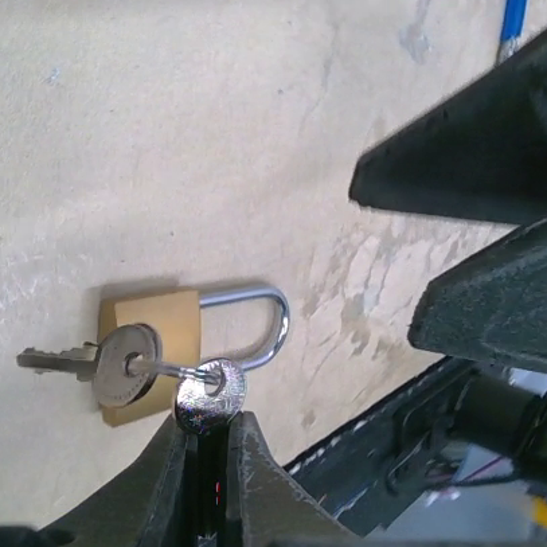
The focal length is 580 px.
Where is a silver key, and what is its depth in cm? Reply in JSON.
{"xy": [206, 406], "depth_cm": 12.4}
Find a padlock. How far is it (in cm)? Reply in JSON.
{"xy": [167, 311], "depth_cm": 25.0}
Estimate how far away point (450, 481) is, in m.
0.540
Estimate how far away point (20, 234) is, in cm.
21.1
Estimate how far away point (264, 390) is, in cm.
33.7
